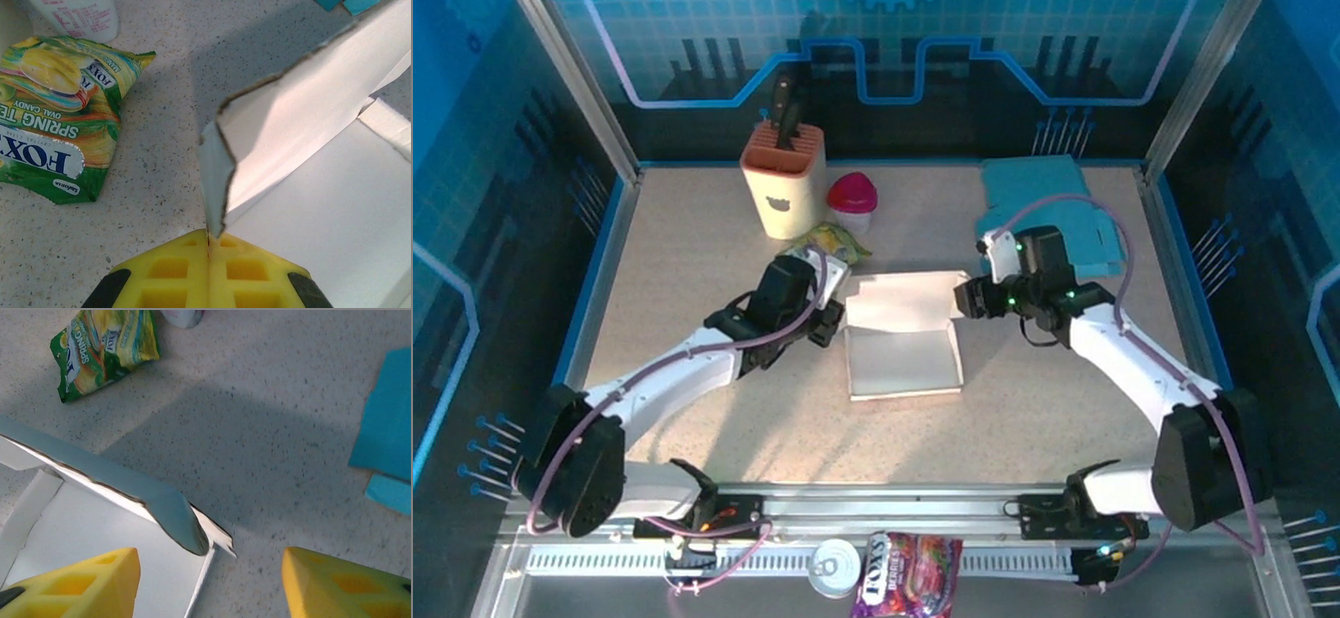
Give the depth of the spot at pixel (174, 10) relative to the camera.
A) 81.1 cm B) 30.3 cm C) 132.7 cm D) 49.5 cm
B) 30.3 cm
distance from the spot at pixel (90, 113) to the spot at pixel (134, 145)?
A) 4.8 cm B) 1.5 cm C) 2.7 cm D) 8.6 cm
A) 4.8 cm
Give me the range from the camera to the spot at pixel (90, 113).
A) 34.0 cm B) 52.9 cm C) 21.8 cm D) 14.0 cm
C) 21.8 cm
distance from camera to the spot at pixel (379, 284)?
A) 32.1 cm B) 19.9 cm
B) 19.9 cm
